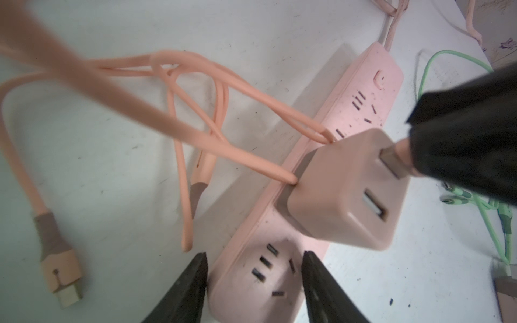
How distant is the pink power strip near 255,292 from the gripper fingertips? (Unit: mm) 13 millimetres
